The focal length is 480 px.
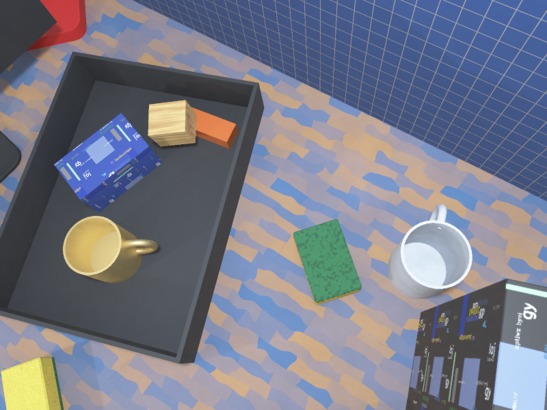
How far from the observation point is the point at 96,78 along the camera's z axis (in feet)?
2.630

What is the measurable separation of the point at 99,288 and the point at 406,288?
43.5 cm

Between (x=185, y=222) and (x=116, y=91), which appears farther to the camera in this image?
(x=116, y=91)

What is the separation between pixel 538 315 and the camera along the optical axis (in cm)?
34.3

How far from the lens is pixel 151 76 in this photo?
74.6cm

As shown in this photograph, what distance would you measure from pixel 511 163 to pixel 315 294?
0.612 meters

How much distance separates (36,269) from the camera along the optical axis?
719 millimetres

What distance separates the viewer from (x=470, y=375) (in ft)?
1.282

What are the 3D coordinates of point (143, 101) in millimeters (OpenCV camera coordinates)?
(-214, -171, 787)

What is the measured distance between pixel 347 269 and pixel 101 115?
1.543 ft

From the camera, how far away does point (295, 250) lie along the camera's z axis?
0.694 metres

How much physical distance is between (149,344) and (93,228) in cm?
18.3

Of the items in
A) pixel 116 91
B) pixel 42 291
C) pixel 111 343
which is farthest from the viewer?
pixel 116 91

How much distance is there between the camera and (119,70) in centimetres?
75.0

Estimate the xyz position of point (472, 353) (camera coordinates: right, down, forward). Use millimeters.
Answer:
(165, 123, 395)

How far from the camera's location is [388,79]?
0.982 meters

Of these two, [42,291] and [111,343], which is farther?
[42,291]

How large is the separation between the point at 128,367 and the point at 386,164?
1.556 ft

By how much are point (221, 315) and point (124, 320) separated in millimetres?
141

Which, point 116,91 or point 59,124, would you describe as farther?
point 116,91

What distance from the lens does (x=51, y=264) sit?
719 millimetres

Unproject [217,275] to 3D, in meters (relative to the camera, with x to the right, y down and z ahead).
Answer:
(-0.080, 0.101, 0.691)

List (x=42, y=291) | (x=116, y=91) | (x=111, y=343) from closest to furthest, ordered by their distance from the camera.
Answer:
(x=111, y=343)
(x=42, y=291)
(x=116, y=91)
